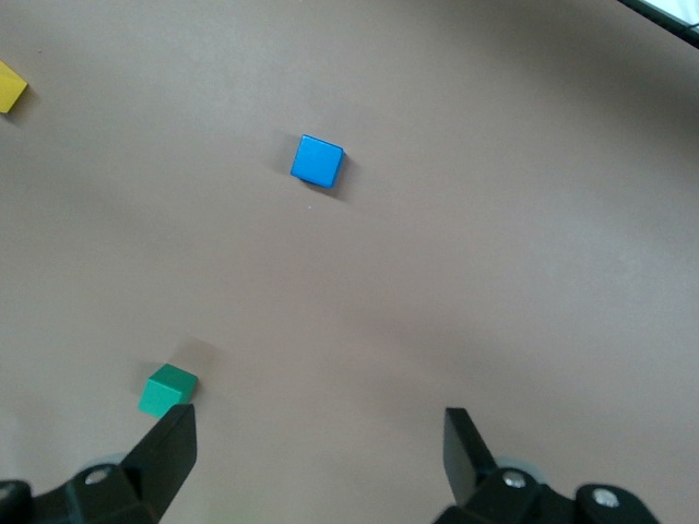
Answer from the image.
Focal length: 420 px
Prompt: If the photo is trimmed a little at a time from the top, which of the blue block at column 319, row 158 or the cube at column 170, row 384 gets cut off first?
Response: the blue block

Prompt: Say the cube at column 170, row 384 is blown leftward. Does it drift toward the middle or the edge of the image?
Response: the edge

Prompt: Which way in the image should the blue block at column 319, row 158 be dragged so it ends up nearer the cube at column 170, row 384, right or left?
Response: left

